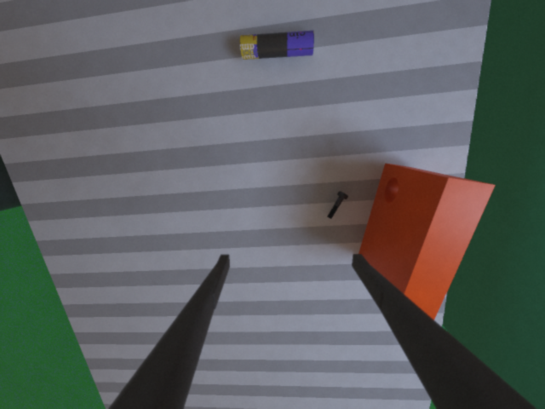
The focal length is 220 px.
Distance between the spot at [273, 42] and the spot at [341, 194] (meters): 0.154
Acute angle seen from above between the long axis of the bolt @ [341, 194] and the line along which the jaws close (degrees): 64
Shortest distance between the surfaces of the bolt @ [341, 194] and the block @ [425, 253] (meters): 0.030
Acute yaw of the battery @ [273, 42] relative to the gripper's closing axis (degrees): 1
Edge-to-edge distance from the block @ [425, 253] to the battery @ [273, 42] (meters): 0.126
